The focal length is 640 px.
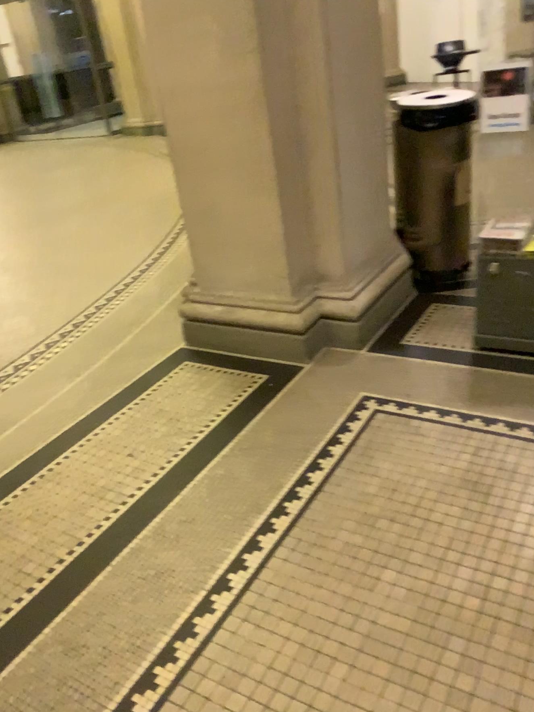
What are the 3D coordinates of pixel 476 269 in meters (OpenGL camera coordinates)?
(0.86, 0.36, -2.61)

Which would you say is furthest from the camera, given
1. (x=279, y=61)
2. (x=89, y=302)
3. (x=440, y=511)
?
(x=89, y=302)

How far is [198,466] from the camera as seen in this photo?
7.43 feet

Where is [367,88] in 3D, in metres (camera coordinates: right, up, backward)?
(0.44, 1.17, -2.79)

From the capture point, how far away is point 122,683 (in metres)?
1.52

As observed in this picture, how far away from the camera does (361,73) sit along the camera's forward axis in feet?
8.90

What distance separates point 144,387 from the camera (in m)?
2.84

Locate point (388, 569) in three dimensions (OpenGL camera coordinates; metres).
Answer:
(0.33, -0.58, -1.72)

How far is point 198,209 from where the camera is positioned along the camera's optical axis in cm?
287

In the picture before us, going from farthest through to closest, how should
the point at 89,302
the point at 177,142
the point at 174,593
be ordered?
the point at 89,302
the point at 177,142
the point at 174,593

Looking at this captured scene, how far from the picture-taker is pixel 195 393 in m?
2.73

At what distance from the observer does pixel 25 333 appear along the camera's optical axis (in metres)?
3.63

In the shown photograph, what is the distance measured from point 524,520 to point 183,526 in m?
1.02

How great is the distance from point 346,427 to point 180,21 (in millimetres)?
1698

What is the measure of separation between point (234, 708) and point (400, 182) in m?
2.72

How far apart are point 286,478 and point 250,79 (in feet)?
4.97

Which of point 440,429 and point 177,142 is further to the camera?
point 177,142

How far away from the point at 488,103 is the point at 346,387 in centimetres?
118

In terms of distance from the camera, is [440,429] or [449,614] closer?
[449,614]

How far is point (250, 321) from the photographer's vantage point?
292cm

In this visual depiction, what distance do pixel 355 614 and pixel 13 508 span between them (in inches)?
49.2

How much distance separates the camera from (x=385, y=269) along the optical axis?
314 cm
